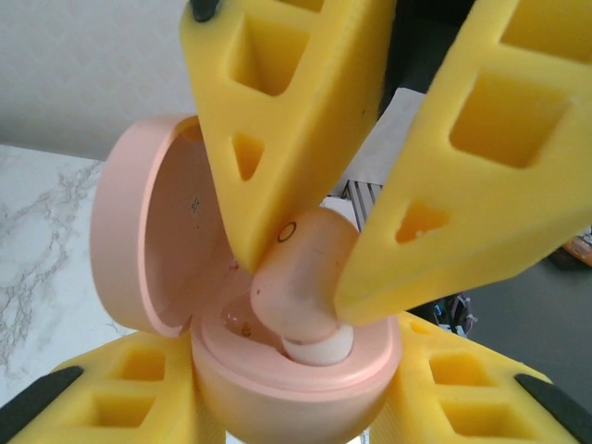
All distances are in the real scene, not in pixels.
<question>How far is the spot at (93, 62) to the spot at (547, 354)?</question>
<answer>85.7 cm</answer>
<question>How far is the spot at (138, 362) to the spot at (59, 418)?</question>
<answer>1.9 cm</answer>
<question>How far is the spot at (55, 393) to the spot at (58, 206)?</question>
<answer>58.7 cm</answer>
<question>Could you estimate how far the spot at (58, 206) is from the camera?</question>
<answer>54.6 cm</answer>
<question>Quick one: depth of the spot at (138, 362)?</question>
<answer>7.0 cm</answer>
<question>Give me the depth of the spot at (547, 354).</question>
<answer>54.0 cm</answer>
<question>Distance of the spot at (59, 418) from the lens?</question>
<answer>5.1 cm</answer>
<question>farther from camera: the spot at (93, 62) or the spot at (55, 393)?</question>
<answer>the spot at (93, 62)</answer>
